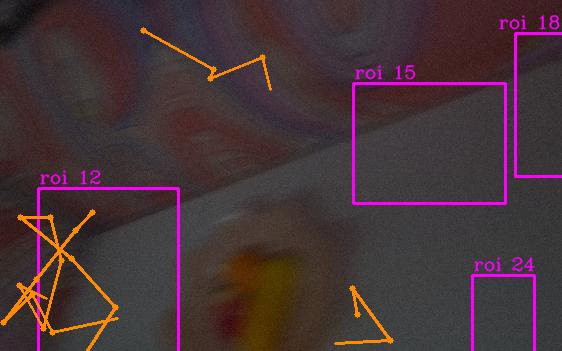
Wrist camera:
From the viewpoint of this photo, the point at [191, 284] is 18.2 inches away.
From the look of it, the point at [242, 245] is 18.8 inches from the camera.
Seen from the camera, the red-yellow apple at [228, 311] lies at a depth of 15.9 inches.
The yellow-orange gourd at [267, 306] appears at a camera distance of 15.1 inches.
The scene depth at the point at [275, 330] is 14.8 inches.
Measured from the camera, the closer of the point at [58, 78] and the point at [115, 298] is the point at [58, 78].
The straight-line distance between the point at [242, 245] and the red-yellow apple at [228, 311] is 4.0 inches.
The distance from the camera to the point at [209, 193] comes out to 25.3 inches.
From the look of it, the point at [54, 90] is 21.2 inches from the camera.
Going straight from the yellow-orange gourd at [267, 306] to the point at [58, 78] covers 19.0 inches.
